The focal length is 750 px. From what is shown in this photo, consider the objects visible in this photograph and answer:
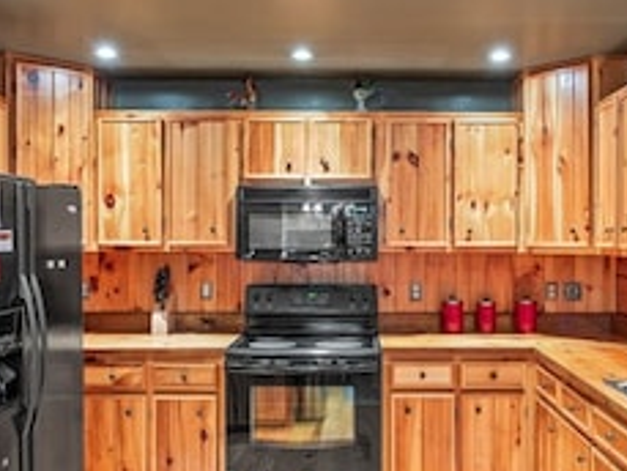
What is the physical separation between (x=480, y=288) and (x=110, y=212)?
2.13m

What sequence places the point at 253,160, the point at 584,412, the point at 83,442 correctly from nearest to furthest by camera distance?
the point at 584,412 < the point at 83,442 < the point at 253,160

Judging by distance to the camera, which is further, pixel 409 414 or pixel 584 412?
pixel 409 414

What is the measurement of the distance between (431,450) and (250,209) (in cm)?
156

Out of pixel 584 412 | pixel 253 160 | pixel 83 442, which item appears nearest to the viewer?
pixel 584 412

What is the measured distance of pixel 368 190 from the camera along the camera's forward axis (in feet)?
13.0

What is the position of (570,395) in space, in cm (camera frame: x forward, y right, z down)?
(304, 108, 67)

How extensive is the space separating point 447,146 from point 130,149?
1.72m

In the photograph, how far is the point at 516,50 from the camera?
3700 mm

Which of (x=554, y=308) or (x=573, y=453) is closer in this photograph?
(x=573, y=453)

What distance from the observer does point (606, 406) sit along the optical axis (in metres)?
2.51

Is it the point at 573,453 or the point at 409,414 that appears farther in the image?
the point at 409,414

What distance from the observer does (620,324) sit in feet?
13.6

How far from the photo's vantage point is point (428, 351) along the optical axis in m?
3.80

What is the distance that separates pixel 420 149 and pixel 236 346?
146cm

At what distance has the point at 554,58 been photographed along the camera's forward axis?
12.7 feet

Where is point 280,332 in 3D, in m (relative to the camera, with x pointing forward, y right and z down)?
(4.25, -0.17, 0.56)

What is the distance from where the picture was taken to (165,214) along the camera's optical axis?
13.6ft

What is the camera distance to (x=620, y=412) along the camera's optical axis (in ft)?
7.71

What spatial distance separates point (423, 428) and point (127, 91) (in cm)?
246

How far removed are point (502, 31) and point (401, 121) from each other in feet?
2.94

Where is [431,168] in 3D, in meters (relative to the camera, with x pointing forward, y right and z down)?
(4.13, 0.66, -0.36)

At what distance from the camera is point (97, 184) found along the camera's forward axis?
413cm
